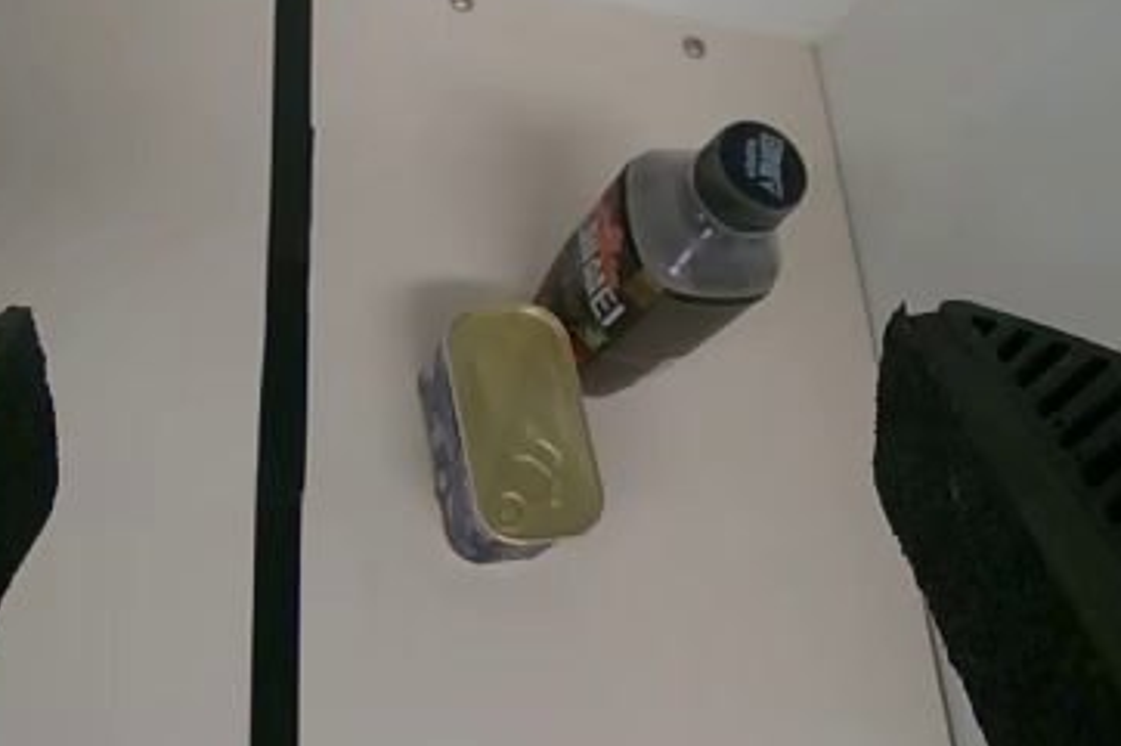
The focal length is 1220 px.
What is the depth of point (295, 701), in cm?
45.8
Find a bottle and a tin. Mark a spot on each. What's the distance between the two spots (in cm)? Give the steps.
Bottle: at (645, 249), depth ~ 46.8 cm
Tin: at (524, 438), depth ~ 49.3 cm
Gap across the image ~ 8.9 cm
Depth gap = 49.3 - 46.8 = 2.5 cm
Straight-line distance = sqrt(gap across the image**2 + depth gap**2) = sqrt(8.9**2 + 2.5**2) = 9.2 cm
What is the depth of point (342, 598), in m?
0.482
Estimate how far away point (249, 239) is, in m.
0.538
